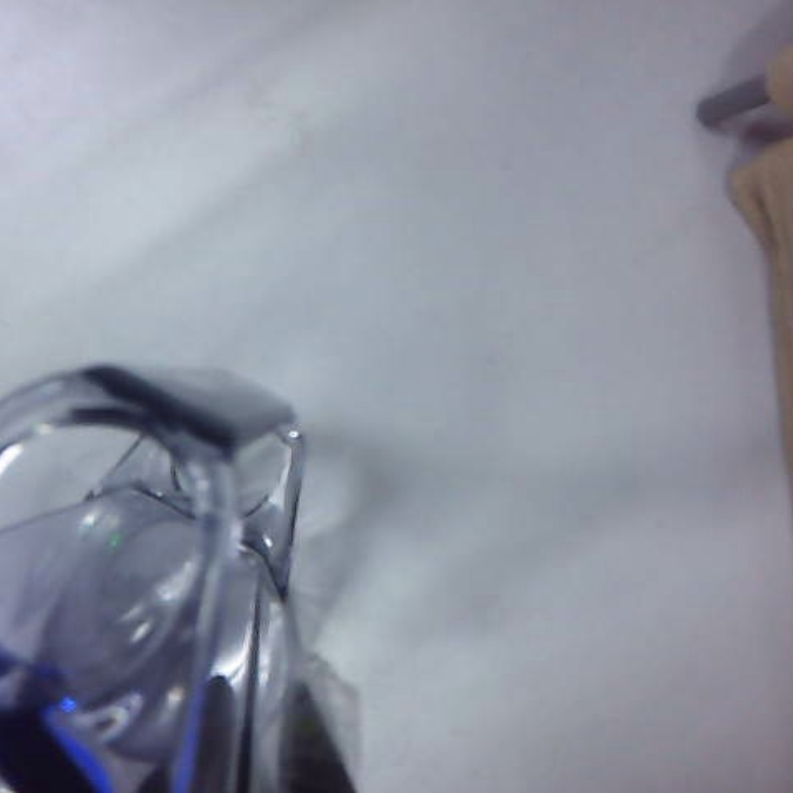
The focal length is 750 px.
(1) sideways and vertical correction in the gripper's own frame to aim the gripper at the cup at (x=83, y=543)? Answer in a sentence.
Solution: Shift 44 millimeters to the left and 30 millimeters down.
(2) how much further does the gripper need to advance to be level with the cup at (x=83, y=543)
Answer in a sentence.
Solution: The cup at (x=83, y=543) is 58 millimeters ahead.
